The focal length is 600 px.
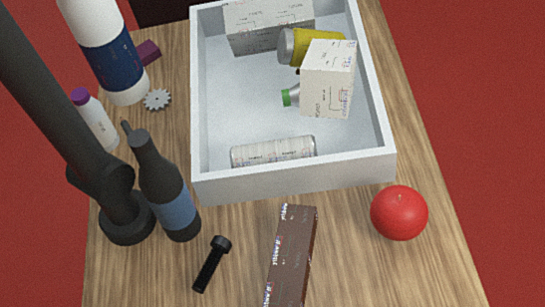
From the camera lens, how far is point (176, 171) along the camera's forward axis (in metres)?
0.819

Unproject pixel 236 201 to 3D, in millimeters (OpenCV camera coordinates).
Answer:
(-57, 76, 946)

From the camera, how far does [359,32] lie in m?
1.023

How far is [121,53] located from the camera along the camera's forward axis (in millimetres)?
1010

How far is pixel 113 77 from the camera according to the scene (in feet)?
3.408

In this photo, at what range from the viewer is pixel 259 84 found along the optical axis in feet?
3.556

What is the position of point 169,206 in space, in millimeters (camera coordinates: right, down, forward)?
(-144, 75, 835)

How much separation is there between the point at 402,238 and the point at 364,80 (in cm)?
29.8

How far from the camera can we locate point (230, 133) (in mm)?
1028

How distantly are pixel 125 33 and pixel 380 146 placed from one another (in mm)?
462

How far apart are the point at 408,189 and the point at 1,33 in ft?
1.819

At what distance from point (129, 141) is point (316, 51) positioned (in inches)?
13.07

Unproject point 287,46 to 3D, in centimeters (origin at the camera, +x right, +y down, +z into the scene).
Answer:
(2.3, -17.1, 96.3)

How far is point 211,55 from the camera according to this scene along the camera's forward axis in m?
1.144

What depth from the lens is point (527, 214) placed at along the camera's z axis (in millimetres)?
1768

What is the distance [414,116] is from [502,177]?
96.3 cm

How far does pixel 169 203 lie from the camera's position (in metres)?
0.829
